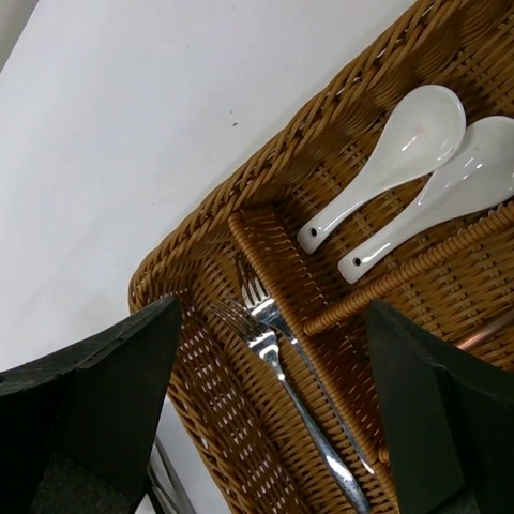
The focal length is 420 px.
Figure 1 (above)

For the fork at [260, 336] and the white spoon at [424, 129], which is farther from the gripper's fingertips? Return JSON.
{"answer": "fork"}

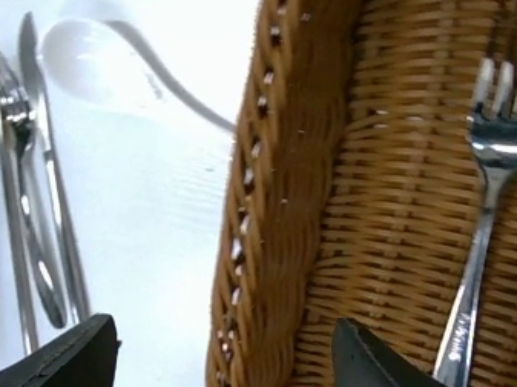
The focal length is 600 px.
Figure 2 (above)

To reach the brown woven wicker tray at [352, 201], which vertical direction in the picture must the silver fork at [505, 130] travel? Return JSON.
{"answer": "down"}

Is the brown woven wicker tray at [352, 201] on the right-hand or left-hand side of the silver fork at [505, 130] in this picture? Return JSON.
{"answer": "left"}

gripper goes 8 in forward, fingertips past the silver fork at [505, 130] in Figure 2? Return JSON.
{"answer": true}

